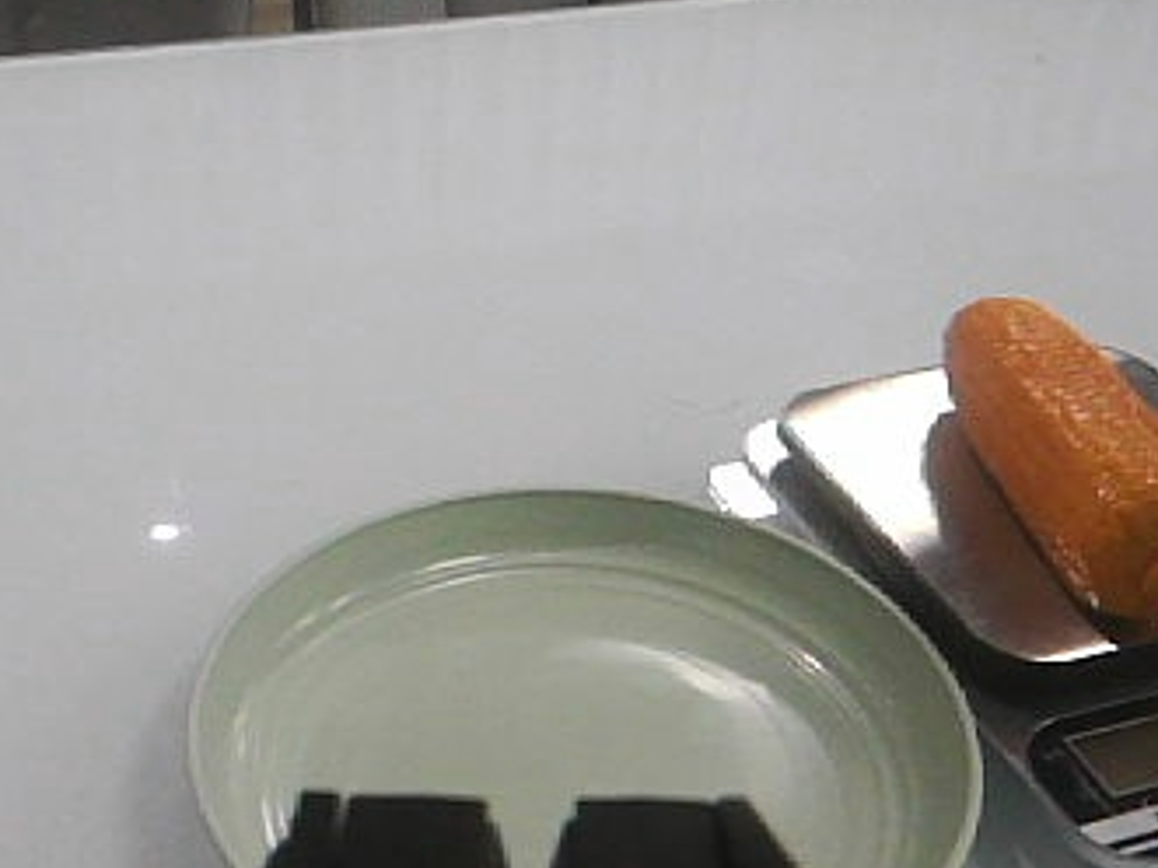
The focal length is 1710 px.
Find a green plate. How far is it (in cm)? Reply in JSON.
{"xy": [526, 652], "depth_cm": 48.4}
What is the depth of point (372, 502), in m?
0.56
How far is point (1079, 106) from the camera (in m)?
0.86
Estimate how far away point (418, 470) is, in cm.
57.5
